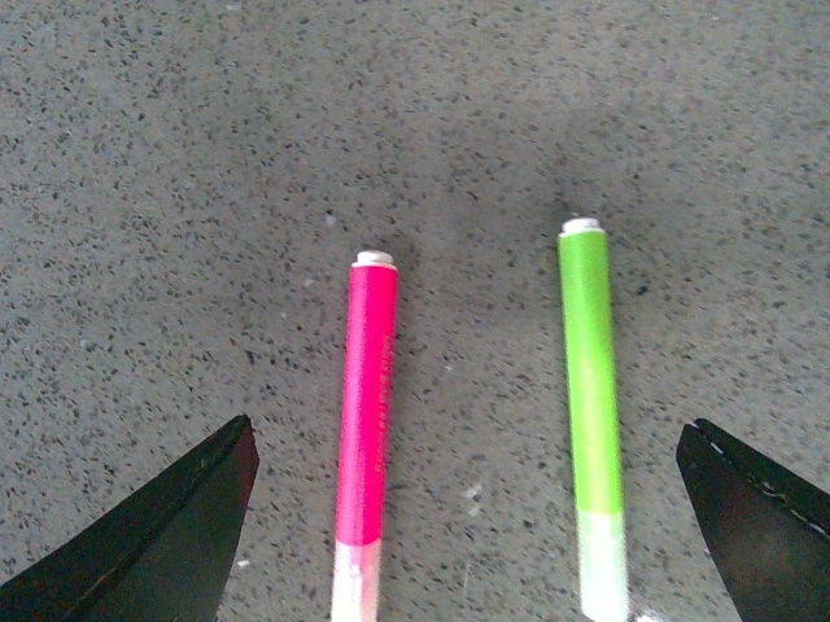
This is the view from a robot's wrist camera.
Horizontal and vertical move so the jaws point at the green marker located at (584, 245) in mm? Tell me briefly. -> 46 mm to the right and 6 mm up, roughly.
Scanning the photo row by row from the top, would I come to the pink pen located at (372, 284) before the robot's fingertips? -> Yes.
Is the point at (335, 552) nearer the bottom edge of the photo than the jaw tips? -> Yes.
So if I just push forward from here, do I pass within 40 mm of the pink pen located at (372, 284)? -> Yes
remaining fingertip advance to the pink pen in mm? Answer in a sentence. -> I'd say 76 mm.
